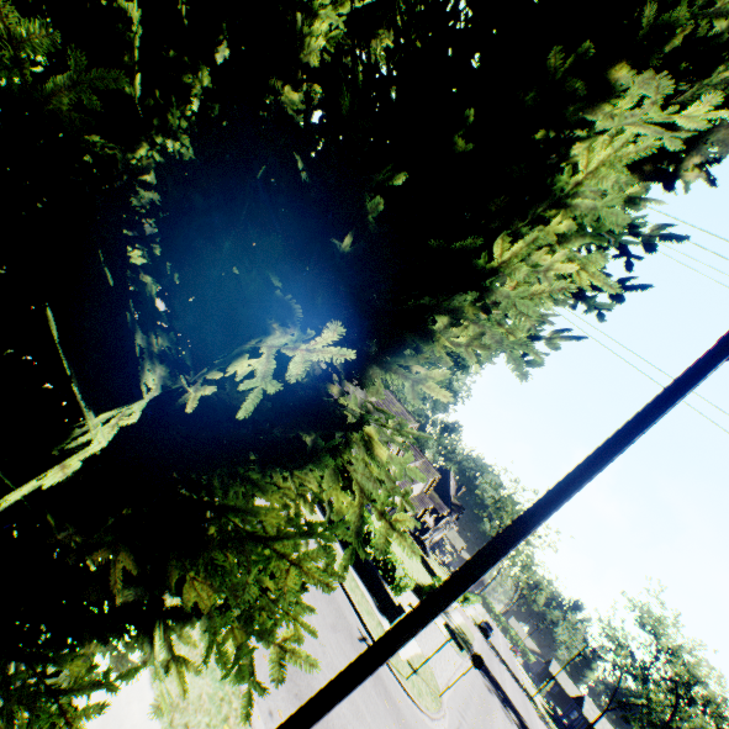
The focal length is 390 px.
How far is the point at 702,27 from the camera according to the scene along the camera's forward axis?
3.67 metres

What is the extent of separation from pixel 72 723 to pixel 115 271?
284 cm

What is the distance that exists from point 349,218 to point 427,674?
20099 millimetres

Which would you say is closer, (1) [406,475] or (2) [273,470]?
(2) [273,470]

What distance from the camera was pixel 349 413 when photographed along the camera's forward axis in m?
3.35

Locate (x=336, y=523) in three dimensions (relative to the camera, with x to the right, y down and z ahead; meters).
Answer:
(-0.16, 0.91, 2.28)

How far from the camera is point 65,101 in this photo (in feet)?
6.01

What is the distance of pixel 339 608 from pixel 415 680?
188 inches

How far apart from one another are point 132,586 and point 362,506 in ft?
5.56

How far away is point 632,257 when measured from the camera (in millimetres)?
3952

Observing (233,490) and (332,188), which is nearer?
(233,490)

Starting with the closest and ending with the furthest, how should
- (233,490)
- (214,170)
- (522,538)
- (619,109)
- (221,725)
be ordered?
(233,490)
(214,170)
(619,109)
(522,538)
(221,725)

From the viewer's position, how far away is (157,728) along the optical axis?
489 centimetres

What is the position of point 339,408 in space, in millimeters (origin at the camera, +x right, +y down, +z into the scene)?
(-195, 348, 3130)

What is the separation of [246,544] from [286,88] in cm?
756

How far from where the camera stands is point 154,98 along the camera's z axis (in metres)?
6.20

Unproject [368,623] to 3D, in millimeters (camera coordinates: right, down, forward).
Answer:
(138, 9469, 14567)

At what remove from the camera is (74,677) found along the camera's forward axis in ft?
7.04

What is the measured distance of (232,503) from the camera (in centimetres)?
234

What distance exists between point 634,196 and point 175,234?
3840 millimetres

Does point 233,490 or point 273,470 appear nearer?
point 233,490

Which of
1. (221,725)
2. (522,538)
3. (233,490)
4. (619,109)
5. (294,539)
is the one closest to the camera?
(294,539)

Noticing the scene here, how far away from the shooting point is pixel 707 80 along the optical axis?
3494 mm
